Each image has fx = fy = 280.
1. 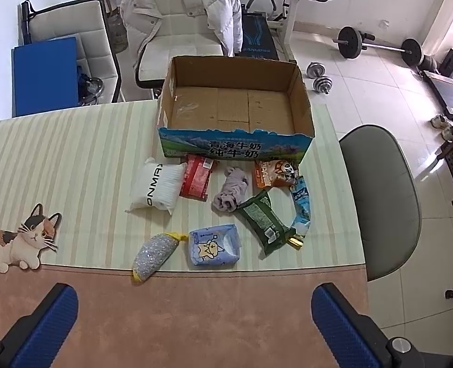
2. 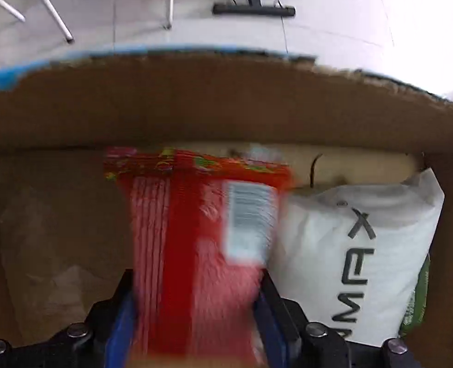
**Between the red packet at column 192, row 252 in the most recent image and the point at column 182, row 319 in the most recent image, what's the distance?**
28mm

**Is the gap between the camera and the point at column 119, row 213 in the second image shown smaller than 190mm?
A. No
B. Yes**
B. Yes

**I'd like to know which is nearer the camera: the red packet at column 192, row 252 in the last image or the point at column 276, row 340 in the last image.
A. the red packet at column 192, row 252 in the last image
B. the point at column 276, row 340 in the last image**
B. the point at column 276, row 340 in the last image

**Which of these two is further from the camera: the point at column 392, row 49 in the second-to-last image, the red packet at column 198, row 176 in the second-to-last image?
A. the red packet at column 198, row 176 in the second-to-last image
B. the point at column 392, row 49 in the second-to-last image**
B. the point at column 392, row 49 in the second-to-last image

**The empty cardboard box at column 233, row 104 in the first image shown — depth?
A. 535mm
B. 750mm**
B. 750mm

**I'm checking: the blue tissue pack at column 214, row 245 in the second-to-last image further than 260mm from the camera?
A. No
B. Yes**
B. Yes

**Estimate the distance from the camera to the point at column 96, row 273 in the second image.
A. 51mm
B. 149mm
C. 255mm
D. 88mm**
B. 149mm

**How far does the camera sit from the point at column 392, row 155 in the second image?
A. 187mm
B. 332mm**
A. 187mm

